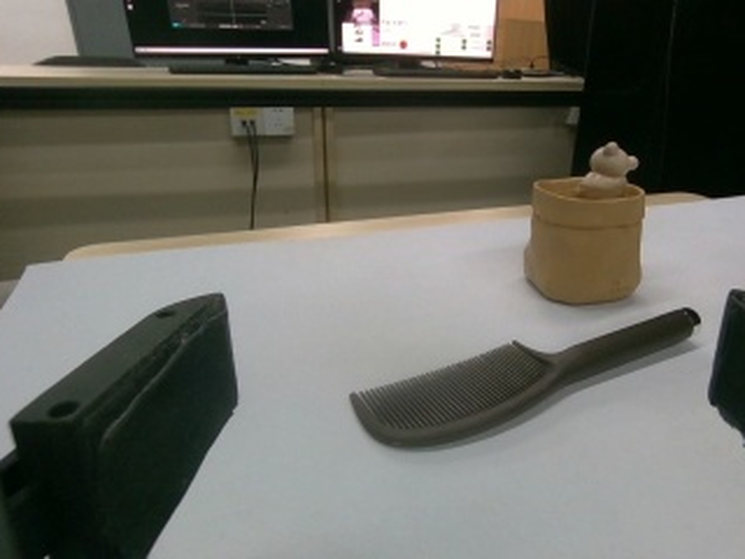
> Check whether the tan sack-shaped cup measures more than 3.6 centimetres from side to side. Format: JSON
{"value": true}
> Depth reading at the tan sack-shaped cup? Answer in centimeters. Format: JSON
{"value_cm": 33.4}
> Estimate the camera's range to the dark comb. Answer in centimeters. Format: JSON
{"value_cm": 25.8}
